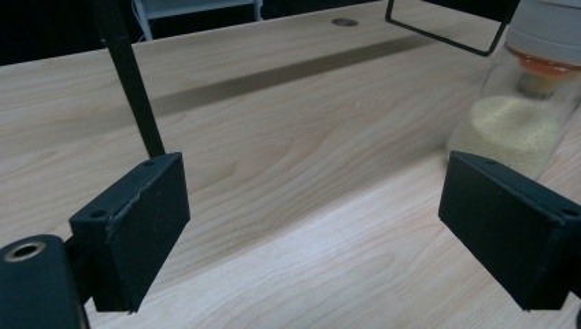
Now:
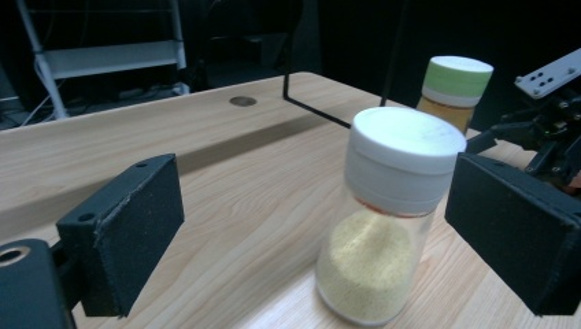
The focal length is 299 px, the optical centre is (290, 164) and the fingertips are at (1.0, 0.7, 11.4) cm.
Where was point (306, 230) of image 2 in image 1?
[427, 124]
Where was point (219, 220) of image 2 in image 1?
[346, 110]
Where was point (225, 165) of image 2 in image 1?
[337, 73]
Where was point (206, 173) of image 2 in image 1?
[323, 77]
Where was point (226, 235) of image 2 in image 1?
[354, 121]
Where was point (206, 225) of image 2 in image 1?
[334, 114]
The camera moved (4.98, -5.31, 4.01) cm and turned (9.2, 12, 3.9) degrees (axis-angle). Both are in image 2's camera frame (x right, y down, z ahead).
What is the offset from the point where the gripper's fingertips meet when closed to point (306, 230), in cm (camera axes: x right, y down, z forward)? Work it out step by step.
In image 1: (427, 124)
Lens distortion: small
Without the rotation = (427, 124) rotated by (-9.2, -12, -3.9) degrees = (355, 167)
Parallax in y = 167 - 230 = -63 px
Pixels from centre = 167 - 164 = 3 px
Depth = (focal length * move down - pixels from centre * move ahead) / parallax = (299 * (-5.31) - 3 * 4.01) / (-63) = (-1587.69 - 12.03) / (-63) = -1599.72 / (-63) = 25.4 cm
Right of the camera = (x - centre x) * depth / focal length = (306 - 290) * 25.4 / 299 = 1.4 cm
Down from the camera = (y - centre y) * depth / focal length = (230 - 164) * 25.4 / 299 = 5.6 cm
From the fingertips = (right, down, depth) - fingertips = (1.4, 5.6, 25.4) - (1.0, 0.7, 11.4) = (0.4, 4.9, 14.0) cm
Would the fingertips close on that exact spot? no
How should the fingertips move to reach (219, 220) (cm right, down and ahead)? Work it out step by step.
In image 1: (346, 110)
Lens distortion: small
Without the rotation = (346, 110) rotated by (-9.2, -12, -3.9) degrees = (280, 158)
Parallax in y = 158 - 220 = -62 px
Pixels from centre = 158 - 164 = -6 px
Depth = (focal length * move down - pixels from centre * move ahead) / parallax = (299 * (-5.31) - (-6) * 4.01) / (-62) = (-1587.69 - (-24.06)) / (-62) = -1563.63 / (-62) = 25.2 cm
Right of the camera = (x - centre x) * depth / focal length = (219 - 290) * 25.2 / 299 = -6.0 cm
Down from the camera = (y - centre y) * depth / focal length = (220 - 164) * 25.2 / 299 = 4.7 cm
From the fingertips = (right, down, depth) - fingertips = (-6.0, 4.7, 25.2) - (1.0, 0.7, 11.4) = (-7.0, 4.0, 13.8) cm
Would the fingertips close on that exact spot? no
